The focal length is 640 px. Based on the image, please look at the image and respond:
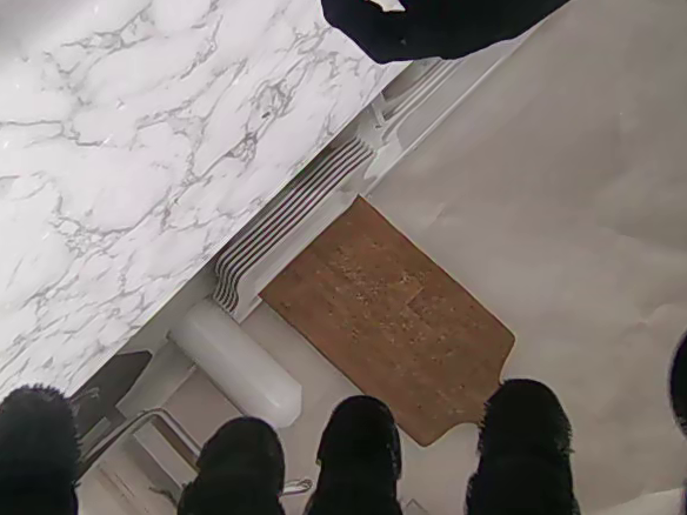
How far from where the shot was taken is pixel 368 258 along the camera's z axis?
2.545ft

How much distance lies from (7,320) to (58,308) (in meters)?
0.052

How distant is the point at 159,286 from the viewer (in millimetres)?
553

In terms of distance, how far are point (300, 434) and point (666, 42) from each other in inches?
26.58

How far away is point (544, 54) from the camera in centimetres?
81.4

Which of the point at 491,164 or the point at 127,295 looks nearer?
the point at 127,295

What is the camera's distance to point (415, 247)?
781 millimetres

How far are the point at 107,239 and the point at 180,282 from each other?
243 millimetres

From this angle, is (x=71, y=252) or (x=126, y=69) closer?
(x=126, y=69)

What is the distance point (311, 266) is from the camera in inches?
30.25

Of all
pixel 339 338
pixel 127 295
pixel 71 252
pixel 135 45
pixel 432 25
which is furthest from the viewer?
pixel 339 338

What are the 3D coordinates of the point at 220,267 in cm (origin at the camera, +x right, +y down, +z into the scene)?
(-14.1, 1.1, 73.9)

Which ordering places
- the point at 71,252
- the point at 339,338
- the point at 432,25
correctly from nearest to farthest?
the point at 432,25 < the point at 71,252 < the point at 339,338

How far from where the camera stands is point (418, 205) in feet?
2.571

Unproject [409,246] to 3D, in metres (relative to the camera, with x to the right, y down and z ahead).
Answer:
(0.081, -0.014, 0.782)

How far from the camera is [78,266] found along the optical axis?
1.202 feet

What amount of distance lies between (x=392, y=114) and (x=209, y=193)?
0.341 meters

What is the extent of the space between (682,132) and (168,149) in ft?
2.305

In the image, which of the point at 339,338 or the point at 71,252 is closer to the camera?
the point at 71,252

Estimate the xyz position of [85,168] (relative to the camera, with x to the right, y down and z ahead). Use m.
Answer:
(-0.115, -0.040, 0.285)

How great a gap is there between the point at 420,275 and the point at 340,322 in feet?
0.367

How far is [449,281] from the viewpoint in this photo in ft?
2.549

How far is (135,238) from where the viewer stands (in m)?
0.411
